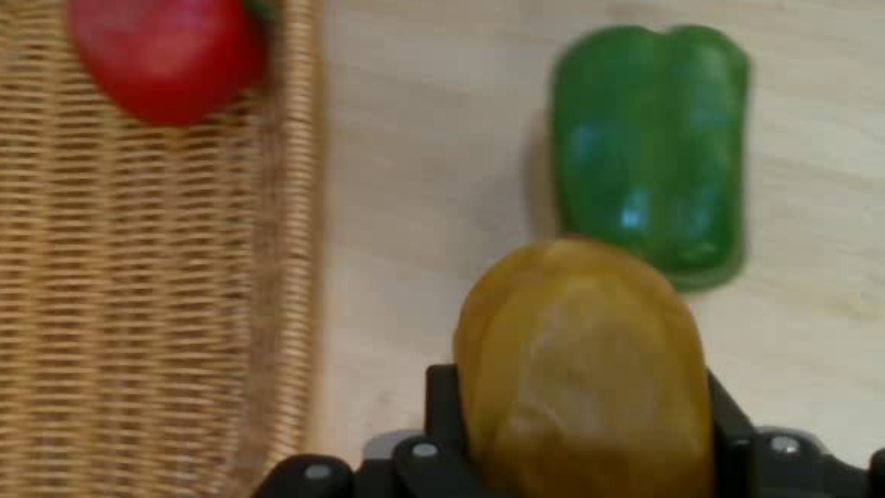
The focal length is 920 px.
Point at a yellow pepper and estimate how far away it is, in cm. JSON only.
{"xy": [586, 400], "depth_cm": 14.9}
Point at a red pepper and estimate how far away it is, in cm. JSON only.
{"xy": [162, 19], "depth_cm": 31.8}
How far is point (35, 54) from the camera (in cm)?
40.4
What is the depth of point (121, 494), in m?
0.348
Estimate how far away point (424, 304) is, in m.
0.344
